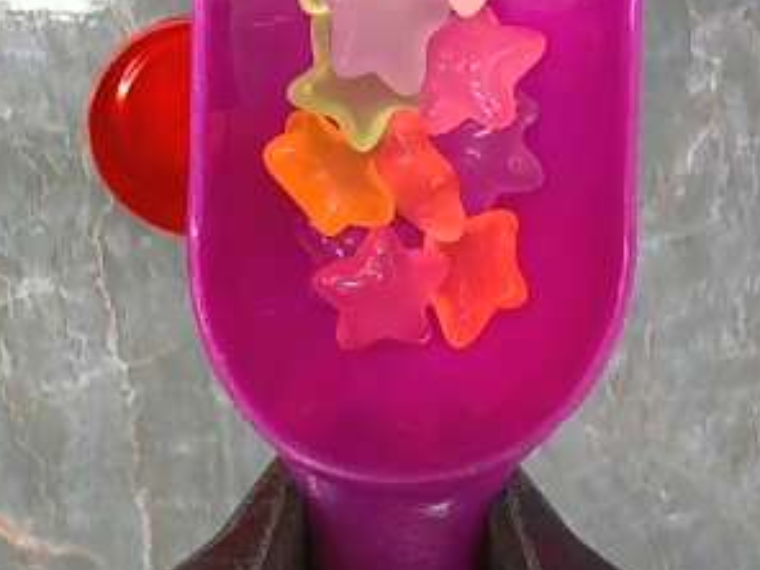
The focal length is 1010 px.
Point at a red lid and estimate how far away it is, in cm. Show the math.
Location: (142, 96)
Edge pixels: (137, 213), (140, 36)
Apparent size = sqrt((140 - 137)**2 + (213 - 36)**2) = 177 px
Physical size ~ 5.0 cm
Depth = focal length * physical size / apparent size = 1010 * 5.0 / 177 = 28.5 cm
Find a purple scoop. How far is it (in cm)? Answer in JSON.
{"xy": [404, 440], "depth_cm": 11.8}
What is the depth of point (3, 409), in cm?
33.3
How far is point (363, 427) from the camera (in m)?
0.119
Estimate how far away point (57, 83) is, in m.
0.287
